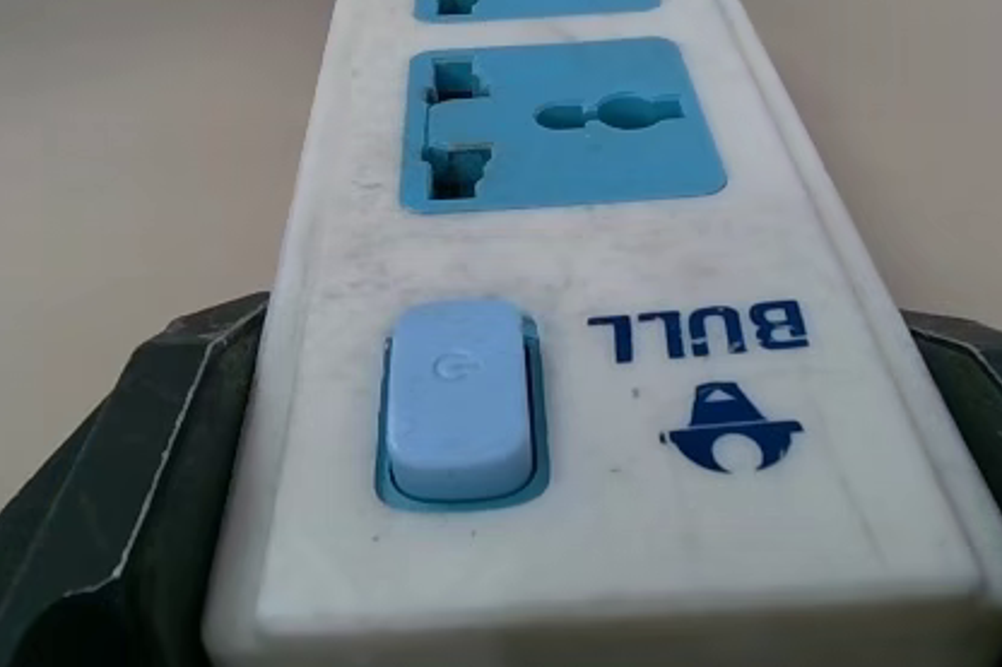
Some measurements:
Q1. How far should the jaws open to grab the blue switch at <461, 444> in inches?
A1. 0.4 inches

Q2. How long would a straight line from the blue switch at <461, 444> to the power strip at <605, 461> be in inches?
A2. 0.4 inches

